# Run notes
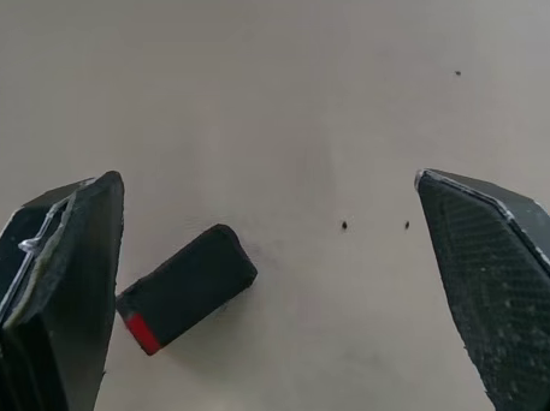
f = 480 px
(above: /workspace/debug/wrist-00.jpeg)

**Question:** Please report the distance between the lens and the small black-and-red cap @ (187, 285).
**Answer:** Approximately 0.113 m.

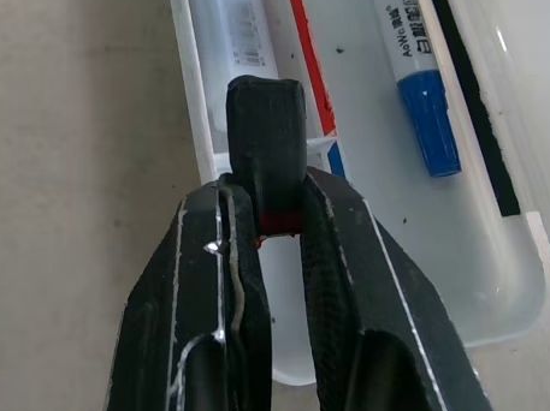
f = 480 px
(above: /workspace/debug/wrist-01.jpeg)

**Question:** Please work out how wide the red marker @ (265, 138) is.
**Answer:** Approximately 0.015 m.

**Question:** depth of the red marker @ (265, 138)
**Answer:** Approximately 0.092 m.

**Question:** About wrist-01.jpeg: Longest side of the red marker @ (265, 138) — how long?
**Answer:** Approximately 0.031 m.

